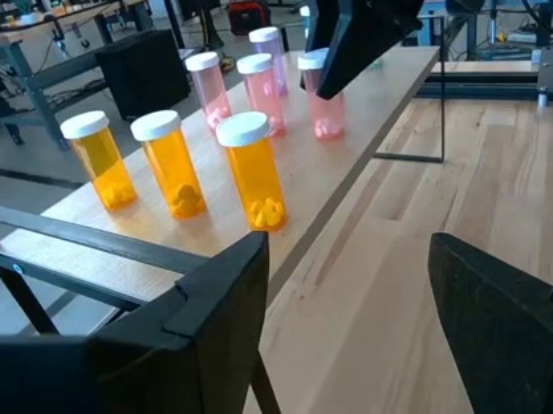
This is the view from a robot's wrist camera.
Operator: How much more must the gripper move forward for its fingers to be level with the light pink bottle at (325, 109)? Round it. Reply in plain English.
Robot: The light pink bottle at (325, 109) is 9 inches ahead.
